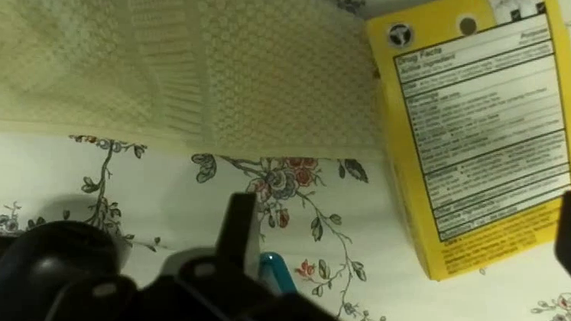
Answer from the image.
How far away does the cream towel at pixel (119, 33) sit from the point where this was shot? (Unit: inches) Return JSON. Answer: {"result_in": 8.4}
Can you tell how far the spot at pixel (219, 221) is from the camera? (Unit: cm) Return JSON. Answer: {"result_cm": 28.6}
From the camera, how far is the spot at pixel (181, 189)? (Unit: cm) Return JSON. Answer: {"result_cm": 28.5}
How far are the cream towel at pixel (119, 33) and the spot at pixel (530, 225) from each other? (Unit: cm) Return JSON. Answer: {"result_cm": 18.6}
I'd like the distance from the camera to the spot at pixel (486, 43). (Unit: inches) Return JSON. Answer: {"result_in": 8.5}
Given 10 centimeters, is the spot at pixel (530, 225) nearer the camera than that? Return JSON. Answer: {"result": false}
